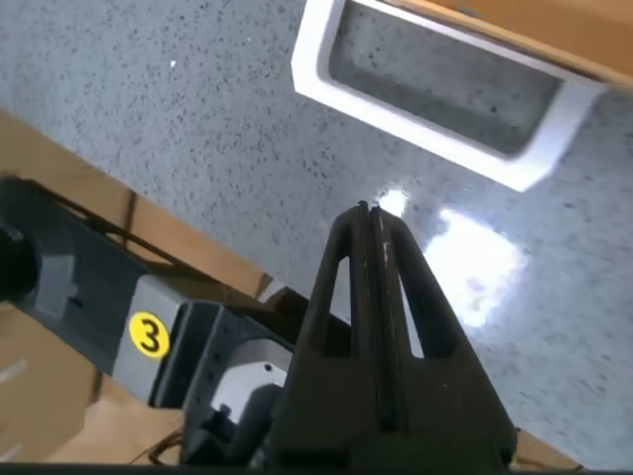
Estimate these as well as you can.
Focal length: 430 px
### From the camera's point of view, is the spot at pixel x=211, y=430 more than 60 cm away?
No.

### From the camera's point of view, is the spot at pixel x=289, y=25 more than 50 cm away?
No.

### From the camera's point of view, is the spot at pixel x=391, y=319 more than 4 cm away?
Yes.

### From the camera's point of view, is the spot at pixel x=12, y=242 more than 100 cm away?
No.

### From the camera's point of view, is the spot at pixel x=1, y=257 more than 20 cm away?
Yes.

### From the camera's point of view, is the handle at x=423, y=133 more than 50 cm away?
No.

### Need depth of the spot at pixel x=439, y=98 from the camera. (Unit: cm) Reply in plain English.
The z-distance from the camera to the spot at pixel x=439, y=98 is 23.9 cm.

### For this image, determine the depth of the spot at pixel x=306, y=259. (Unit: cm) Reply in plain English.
Measured from the camera, the spot at pixel x=306, y=259 is 30.7 cm away.

